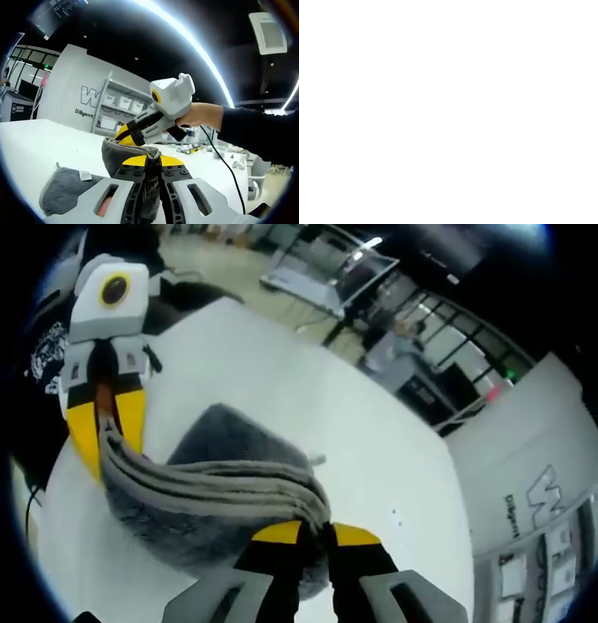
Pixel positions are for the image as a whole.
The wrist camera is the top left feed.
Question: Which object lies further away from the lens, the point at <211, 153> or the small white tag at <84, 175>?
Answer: The point at <211, 153>.

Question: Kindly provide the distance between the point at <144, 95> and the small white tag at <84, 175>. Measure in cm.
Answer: 261.3 centimeters.

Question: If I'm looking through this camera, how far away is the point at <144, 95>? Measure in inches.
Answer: 106.7 inches.

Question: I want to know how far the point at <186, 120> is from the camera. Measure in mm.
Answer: 211 millimeters.

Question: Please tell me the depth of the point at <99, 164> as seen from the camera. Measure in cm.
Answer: 32.0 centimeters.

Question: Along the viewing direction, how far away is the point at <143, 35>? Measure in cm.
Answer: 200.0 centimeters.

